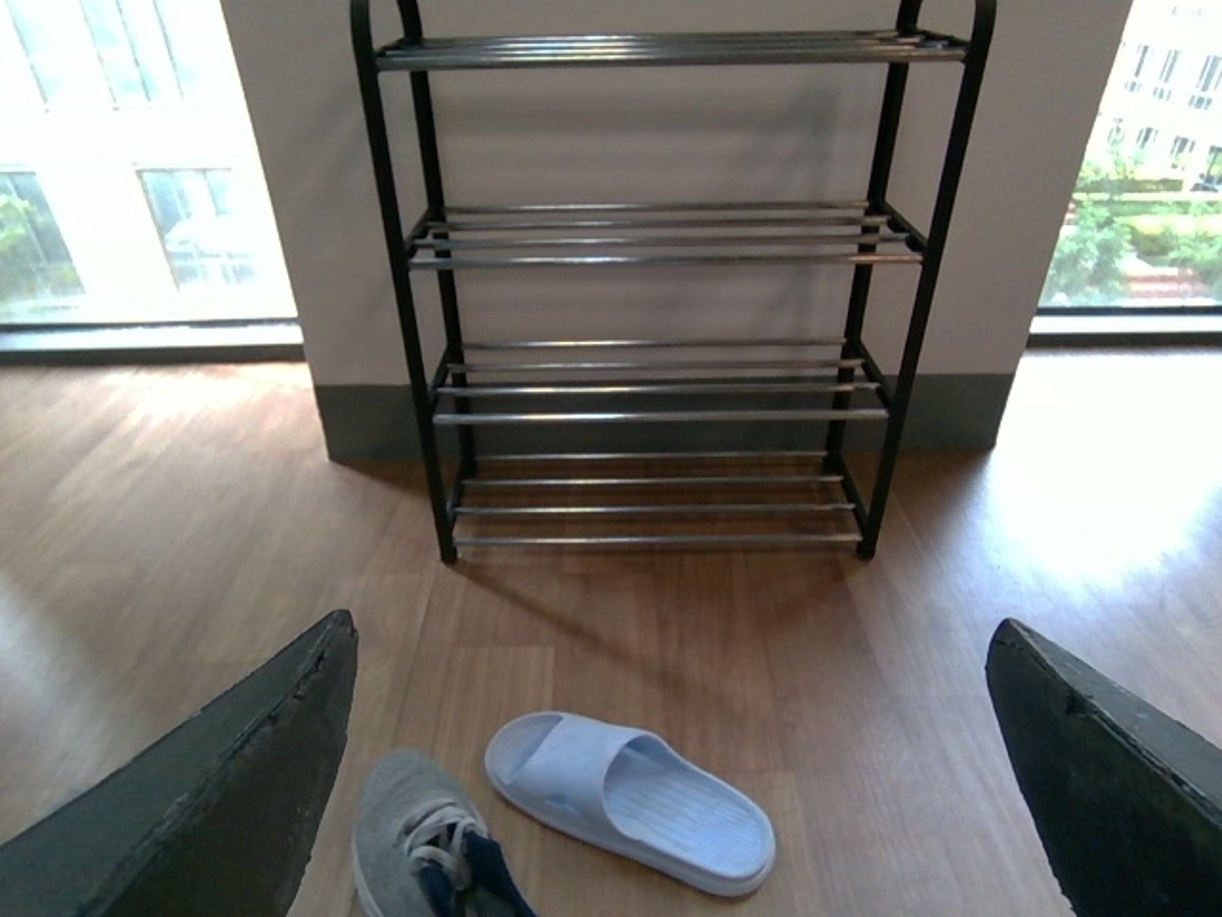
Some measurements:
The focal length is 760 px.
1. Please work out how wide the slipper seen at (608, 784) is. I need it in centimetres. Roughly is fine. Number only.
9
